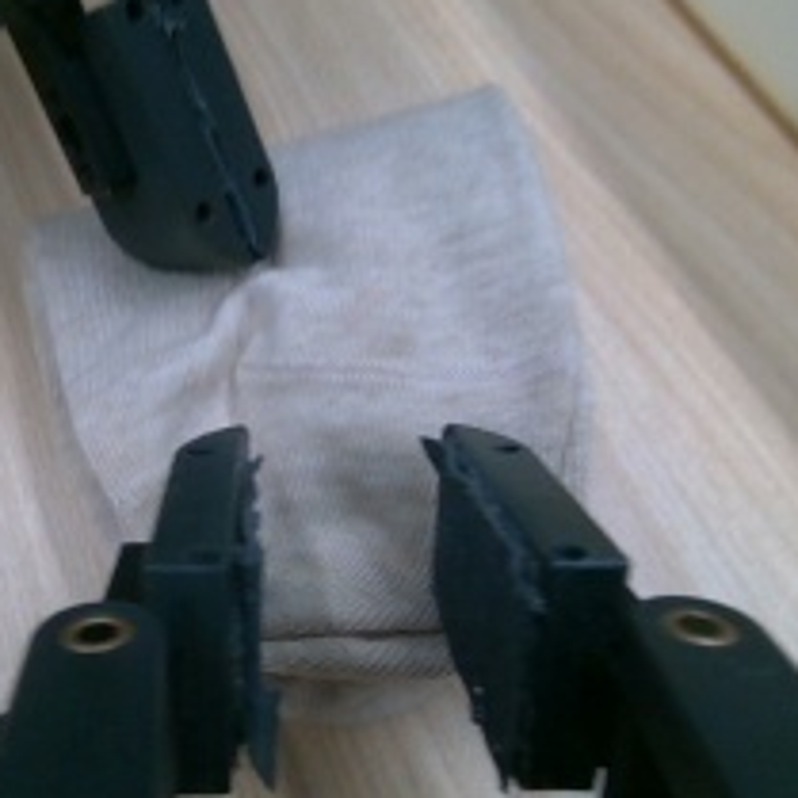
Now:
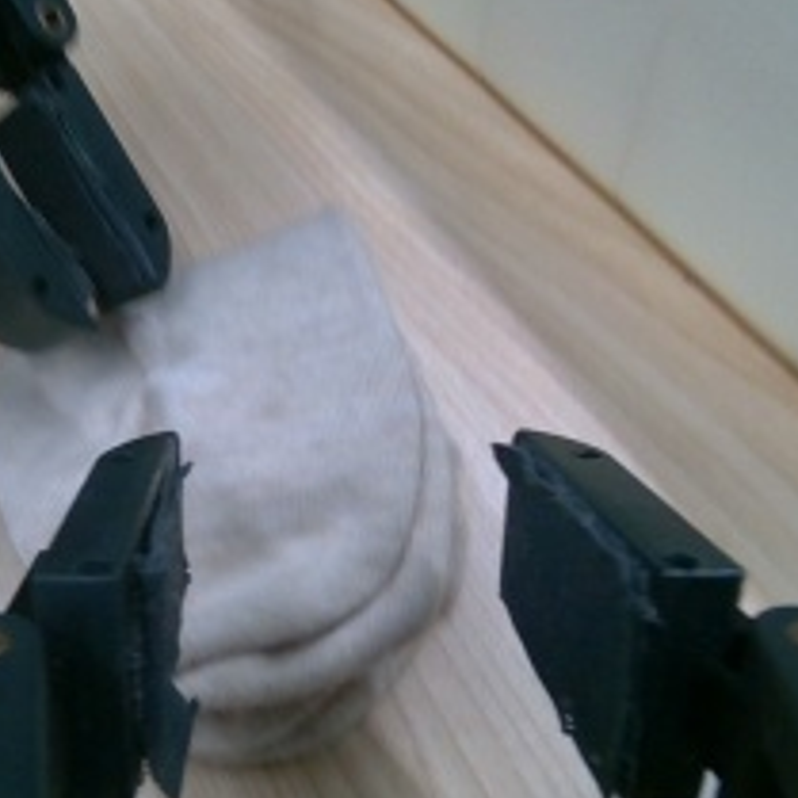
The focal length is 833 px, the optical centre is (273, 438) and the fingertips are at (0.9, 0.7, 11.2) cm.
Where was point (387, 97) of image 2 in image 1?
out of view
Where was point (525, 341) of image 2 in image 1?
[673, 280]
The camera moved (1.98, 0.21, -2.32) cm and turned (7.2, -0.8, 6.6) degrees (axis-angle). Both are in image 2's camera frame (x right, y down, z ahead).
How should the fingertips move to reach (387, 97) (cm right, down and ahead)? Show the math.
Match in image 1: out of view, so can't triangulate
Depth by eye ≈ 23.2 cm
Right of the camera = (x - centre x) * depth / focal length = (387 - 273) * 23.2 / 833 = 3.2 cm
Down from the camera = (y - centre y) * depth / focal length = (97 - 438) * 23.2 / 833 = -9.5 cm
Offset = (right, down, depth) - fingertips = (3.2, -9.5, 23.2) - (0.9, 0.7, 11.2) = (2.3, -10.2, 12.0) cm
Would closing now pinch that exact spot? no
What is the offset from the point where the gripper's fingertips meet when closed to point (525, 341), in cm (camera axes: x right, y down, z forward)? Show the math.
Match in image 1: (673, 280)
Lens distortion: small
Corrected for the turn = (673, 280) rotated by (-7.2, 0.8, -6.6) degrees = (665, 341)
Shift in x = 665 - 525 = 140 px
Pixels from centre = 665 - 273 = 392 px
Depth = (focal length * move right - pixels from centre * move ahead) / shift = (833 * 1.98 - 392 * (-2.32)) / 140 = (1649.34 - (-909.44)) / 140 = 2558.78 / 140 = 18.3 cm
Right of the camera = (x - centre x) * depth / focal length = (525 - 273) * 18.3 / 833 = 5.5 cm
Down from the camera = (y - centre y) * depth / focal length = (341 - 438) * 18.3 / 833 = -2.1 cm
Offset = (right, down, depth) - fingertips = (5.5, -2.1, 18.3) - (0.9, 0.7, 11.2) = (4.6, -2.8, 7.1) cm
Would closing now pinch that exact spot? no
